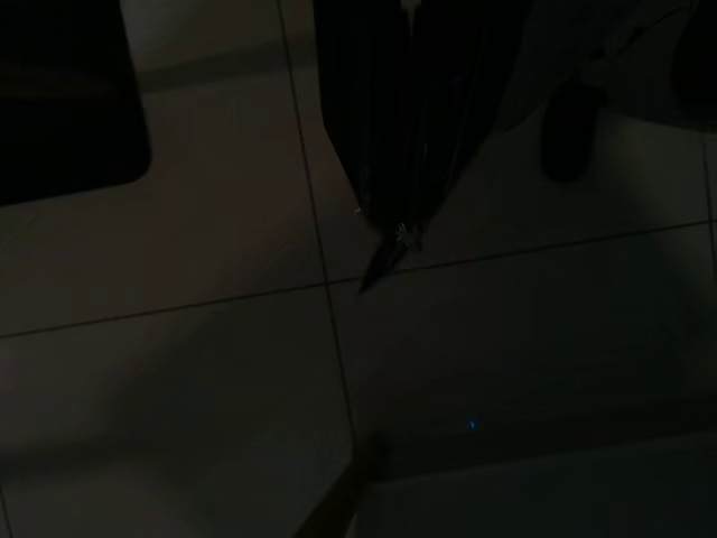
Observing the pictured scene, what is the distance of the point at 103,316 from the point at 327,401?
1.352 feet

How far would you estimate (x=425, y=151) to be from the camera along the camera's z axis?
0.081 m

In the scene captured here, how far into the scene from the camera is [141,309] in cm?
73.2

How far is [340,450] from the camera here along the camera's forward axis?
27.59 inches

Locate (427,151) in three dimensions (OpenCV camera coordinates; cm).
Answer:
(1.2, -2.3, 8.1)

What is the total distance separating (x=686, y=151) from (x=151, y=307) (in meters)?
0.852

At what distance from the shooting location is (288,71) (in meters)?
0.638

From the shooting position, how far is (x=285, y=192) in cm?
66.5

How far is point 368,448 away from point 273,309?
263 mm

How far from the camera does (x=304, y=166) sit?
65.7 centimetres

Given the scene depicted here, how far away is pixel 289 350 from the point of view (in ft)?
2.281

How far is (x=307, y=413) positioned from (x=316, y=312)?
0.163m

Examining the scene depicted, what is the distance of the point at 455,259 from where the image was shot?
66.5 cm

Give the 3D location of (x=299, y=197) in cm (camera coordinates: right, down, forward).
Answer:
(-9.0, -12.0, 66.5)

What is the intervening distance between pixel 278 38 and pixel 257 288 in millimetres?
368

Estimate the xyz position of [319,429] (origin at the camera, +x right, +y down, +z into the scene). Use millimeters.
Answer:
(-63, 241, 702)

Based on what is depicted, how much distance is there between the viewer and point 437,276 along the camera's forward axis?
66.7 cm

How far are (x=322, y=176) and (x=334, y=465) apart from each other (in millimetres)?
452
